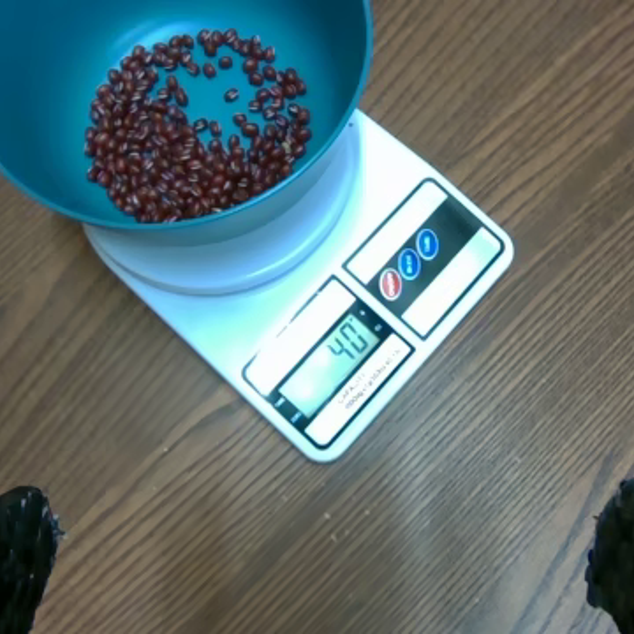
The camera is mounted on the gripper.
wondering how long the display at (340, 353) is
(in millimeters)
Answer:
51 mm
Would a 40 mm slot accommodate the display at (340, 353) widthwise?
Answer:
yes
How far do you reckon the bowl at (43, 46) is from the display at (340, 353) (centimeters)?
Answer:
20.1 cm
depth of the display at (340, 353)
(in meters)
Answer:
0.279 m
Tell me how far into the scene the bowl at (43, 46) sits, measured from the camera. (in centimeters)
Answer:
26.5 cm
